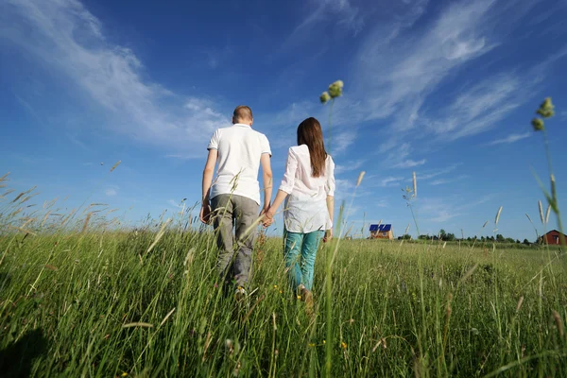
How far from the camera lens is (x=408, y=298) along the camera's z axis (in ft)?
8.20

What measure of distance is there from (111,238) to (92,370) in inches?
147

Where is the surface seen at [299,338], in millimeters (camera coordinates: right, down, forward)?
(83, 798, 1554)

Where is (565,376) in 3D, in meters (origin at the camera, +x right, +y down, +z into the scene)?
(1.43, 0.95, 1.48)

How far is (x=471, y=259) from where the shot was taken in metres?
7.79

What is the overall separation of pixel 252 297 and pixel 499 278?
454 cm

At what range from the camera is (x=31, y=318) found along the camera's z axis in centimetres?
152

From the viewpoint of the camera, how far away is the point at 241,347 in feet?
5.84

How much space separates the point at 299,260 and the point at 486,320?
1751mm

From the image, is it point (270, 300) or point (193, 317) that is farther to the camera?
point (270, 300)

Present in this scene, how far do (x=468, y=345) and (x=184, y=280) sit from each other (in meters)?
1.88

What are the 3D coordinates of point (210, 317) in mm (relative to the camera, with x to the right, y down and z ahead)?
(-458, 807, 1825)

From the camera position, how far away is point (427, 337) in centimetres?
211

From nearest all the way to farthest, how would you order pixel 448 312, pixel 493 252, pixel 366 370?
pixel 448 312 < pixel 366 370 < pixel 493 252

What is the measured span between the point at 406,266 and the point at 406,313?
4.21 meters

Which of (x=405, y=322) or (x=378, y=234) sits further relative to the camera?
(x=378, y=234)

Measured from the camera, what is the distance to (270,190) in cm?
378

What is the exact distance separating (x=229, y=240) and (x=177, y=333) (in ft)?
5.69

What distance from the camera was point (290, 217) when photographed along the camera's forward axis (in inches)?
133

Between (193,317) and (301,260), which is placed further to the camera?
(301,260)

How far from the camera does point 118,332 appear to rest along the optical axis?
163 centimetres

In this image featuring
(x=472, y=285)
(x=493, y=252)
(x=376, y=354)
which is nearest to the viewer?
(x=376, y=354)

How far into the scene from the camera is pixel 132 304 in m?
1.86
